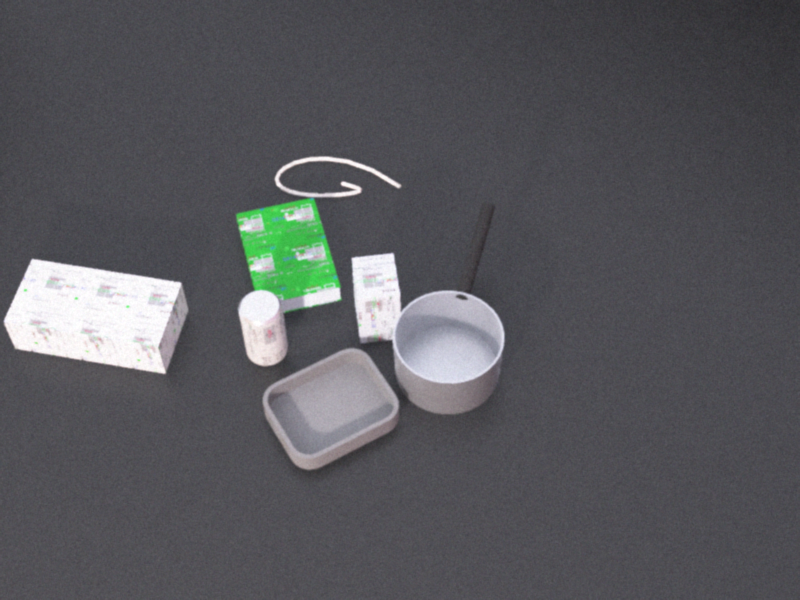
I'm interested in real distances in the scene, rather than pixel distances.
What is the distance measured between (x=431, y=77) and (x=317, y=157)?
28.9 cm

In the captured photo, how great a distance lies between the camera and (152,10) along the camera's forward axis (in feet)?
8.401

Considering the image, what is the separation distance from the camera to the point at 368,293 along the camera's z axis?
6.579 ft

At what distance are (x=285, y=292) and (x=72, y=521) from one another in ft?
1.609

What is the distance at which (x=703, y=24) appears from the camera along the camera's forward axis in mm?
2521

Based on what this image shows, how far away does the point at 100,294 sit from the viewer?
2.068 metres

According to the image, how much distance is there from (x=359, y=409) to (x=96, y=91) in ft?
2.809

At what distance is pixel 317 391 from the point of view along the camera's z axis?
80.54 inches

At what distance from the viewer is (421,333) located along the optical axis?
2106 mm

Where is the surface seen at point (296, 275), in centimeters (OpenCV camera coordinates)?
(-17.0, -4.0, 213.6)

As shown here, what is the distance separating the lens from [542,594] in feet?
6.069

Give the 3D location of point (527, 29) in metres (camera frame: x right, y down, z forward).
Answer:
(0.246, -0.522, 2.518)

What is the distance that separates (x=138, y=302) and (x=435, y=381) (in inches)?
19.42

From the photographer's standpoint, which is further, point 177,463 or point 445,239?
point 445,239

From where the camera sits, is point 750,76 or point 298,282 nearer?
point 298,282

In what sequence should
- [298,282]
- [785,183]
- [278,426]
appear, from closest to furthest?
[278,426], [298,282], [785,183]

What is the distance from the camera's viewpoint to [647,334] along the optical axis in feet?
6.905

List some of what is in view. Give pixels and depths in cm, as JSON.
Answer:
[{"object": "tray", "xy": [331, 408], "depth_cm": 202.7}, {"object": "book", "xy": [289, 254], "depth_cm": 216.2}]
